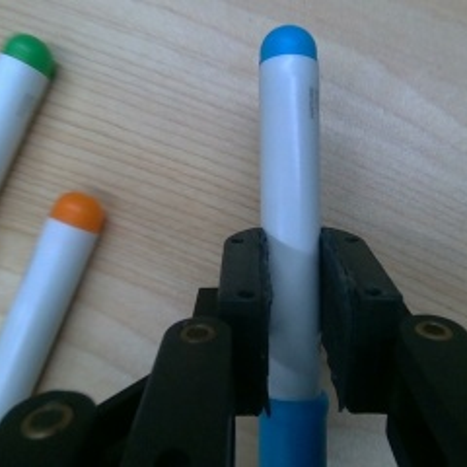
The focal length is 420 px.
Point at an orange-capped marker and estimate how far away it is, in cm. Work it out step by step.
Pixel: (74, 222)
Edge pixels: (5, 325), (51, 344)
Apparent size = √((51 - 5)² + (344 - 325)²) = 50 px
Physical size ≈ 1.4 cm
Distance = focal length × physical size / apparent size = 420 × 1.4 / 50 = 11.8 cm
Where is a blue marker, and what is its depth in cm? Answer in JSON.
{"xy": [292, 431], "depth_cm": 8.5}
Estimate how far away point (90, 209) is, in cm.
12.4
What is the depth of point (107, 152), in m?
0.135
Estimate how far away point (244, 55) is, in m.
0.134
